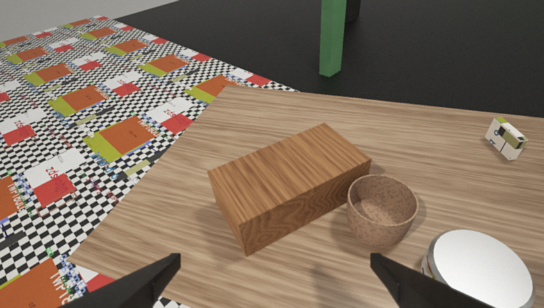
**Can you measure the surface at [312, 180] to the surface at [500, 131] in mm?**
303

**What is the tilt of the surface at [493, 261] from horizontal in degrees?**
0

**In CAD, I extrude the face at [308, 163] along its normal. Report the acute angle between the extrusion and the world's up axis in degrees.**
0

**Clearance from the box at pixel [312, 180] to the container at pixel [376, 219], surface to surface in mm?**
6

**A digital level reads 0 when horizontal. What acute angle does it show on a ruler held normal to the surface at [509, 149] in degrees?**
0

